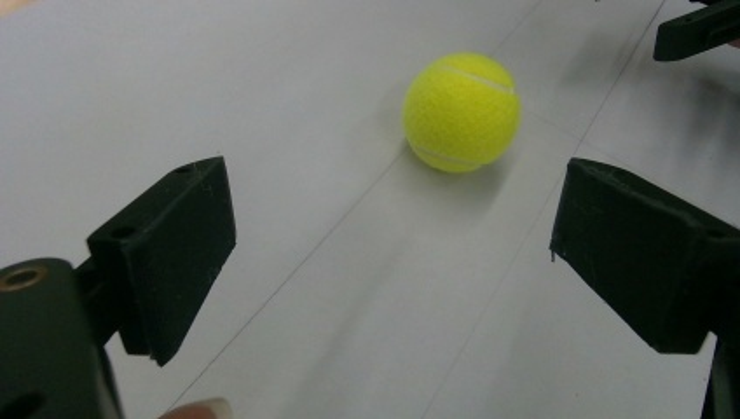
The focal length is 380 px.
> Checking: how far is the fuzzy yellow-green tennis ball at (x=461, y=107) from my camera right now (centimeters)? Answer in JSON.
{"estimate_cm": 19.2}
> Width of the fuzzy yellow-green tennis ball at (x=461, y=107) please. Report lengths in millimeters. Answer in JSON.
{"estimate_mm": 62}
